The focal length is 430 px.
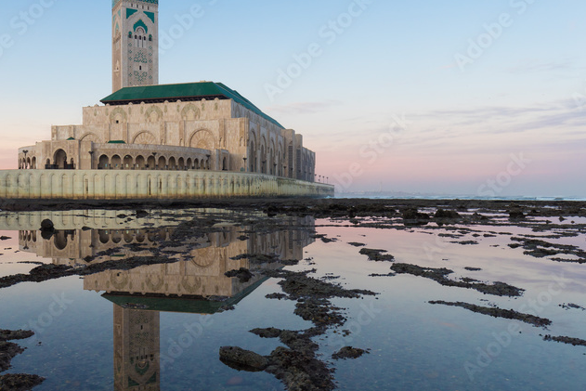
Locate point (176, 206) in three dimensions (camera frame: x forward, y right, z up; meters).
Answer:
(37.56, -10.41, -1.01)

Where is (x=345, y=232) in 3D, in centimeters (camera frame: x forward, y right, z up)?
(1873, 214, -160)

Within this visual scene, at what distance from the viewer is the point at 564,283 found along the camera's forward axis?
9077 mm

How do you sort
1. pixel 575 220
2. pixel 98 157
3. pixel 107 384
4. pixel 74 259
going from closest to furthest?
pixel 107 384
pixel 74 259
pixel 575 220
pixel 98 157

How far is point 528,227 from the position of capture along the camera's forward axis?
22.3m

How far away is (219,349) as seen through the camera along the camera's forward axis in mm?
4819

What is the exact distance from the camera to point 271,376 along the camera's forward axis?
4282 mm

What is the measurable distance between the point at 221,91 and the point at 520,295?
73.5 metres

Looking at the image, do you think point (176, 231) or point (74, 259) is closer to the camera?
point (74, 259)

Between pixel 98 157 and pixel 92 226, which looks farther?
pixel 98 157

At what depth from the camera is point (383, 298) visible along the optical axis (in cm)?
749

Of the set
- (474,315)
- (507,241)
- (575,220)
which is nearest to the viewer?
(474,315)

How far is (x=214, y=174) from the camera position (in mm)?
51754

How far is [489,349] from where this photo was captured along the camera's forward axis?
5.24m

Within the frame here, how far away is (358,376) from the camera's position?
14.2 feet

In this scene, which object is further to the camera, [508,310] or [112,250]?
[112,250]

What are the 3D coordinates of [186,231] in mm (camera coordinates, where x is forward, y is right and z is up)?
(16276, -4148, -1402)

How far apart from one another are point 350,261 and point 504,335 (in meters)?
5.49

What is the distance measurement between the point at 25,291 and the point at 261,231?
1067 centimetres

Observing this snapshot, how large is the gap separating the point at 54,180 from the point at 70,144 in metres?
13.5

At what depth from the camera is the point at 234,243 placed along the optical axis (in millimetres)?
13331

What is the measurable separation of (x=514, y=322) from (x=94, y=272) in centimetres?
747

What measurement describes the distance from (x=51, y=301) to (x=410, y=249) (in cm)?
1032
